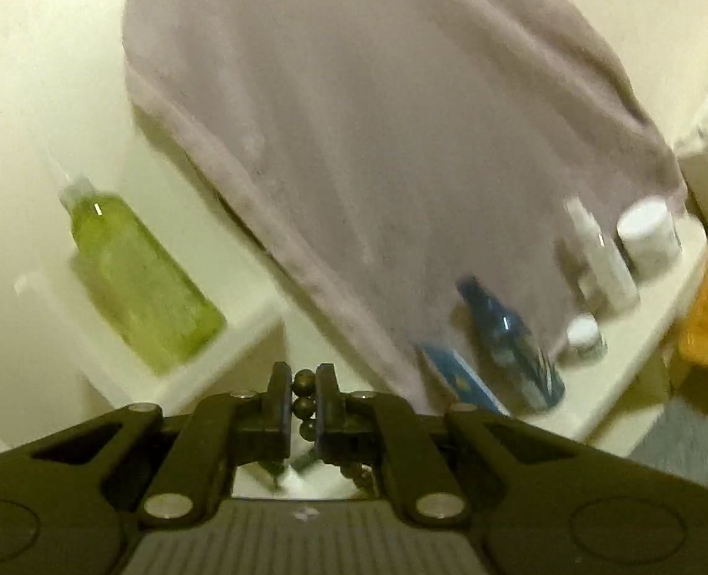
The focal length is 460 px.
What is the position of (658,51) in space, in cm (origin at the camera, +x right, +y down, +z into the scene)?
(44.9, -32.2, 49.4)

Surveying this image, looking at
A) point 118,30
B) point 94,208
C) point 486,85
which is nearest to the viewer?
point 94,208

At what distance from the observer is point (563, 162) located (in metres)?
0.410

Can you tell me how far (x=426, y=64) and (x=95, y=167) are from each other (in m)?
0.295

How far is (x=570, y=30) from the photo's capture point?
39.2 centimetres

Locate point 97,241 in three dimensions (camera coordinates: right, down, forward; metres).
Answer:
(-0.174, -0.030, 0.281)

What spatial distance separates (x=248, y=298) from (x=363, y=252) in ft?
0.328

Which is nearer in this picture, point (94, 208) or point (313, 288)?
point (94, 208)

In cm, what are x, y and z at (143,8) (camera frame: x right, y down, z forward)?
(-17.3, -23.6, 31.1)

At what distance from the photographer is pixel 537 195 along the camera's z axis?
1.332ft

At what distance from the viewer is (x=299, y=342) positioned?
38.4cm

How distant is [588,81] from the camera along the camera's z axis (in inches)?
16.05

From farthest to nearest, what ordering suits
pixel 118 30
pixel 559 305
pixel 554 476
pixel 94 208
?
1. pixel 559 305
2. pixel 118 30
3. pixel 94 208
4. pixel 554 476

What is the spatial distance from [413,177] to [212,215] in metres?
0.167

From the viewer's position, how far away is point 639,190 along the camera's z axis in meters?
0.437

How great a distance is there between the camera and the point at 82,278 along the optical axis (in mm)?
328

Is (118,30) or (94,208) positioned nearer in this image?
(94,208)

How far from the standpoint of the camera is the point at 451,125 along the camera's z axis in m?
0.381

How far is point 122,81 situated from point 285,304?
233mm

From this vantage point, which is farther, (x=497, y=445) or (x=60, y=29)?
(x=60, y=29)

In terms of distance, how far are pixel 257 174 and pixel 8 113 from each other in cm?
23.4

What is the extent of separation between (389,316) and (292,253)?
9.5 centimetres

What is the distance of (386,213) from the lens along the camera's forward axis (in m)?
0.376
